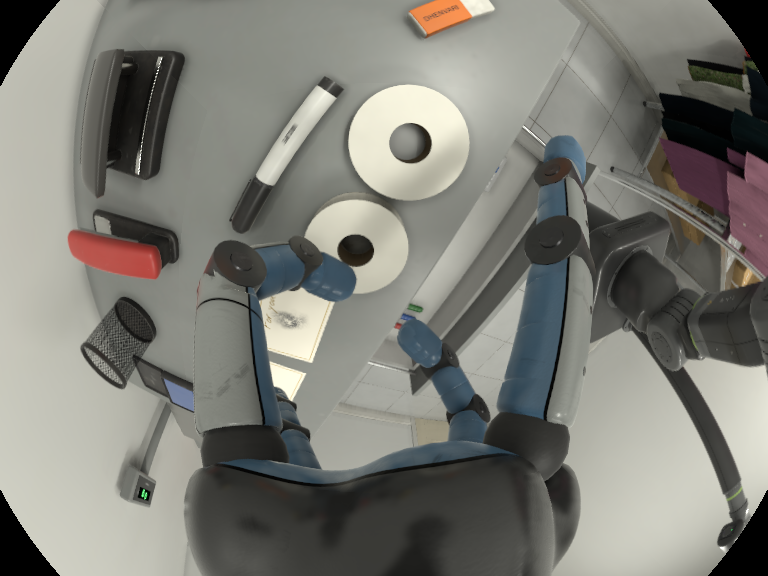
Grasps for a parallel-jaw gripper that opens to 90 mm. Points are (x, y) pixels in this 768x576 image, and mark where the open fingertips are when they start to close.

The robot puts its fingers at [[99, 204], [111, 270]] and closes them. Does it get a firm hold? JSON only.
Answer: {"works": true}

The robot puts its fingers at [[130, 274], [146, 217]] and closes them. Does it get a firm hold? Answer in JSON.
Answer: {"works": true}

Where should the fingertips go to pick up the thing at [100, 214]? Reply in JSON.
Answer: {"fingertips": [[114, 208], [128, 277]]}

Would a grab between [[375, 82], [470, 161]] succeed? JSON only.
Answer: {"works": true}

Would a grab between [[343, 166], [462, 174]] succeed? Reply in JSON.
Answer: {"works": true}

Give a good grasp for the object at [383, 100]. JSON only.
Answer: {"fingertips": [[406, 202], [441, 89]]}

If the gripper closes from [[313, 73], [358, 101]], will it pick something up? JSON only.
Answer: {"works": false, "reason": "off_balance"}

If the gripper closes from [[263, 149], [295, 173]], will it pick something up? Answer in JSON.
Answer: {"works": true}

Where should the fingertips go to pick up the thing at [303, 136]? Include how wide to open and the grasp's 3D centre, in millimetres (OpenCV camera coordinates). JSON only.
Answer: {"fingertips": [[261, 145], [300, 173]], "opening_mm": 38, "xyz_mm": [-76, -95, 166]}

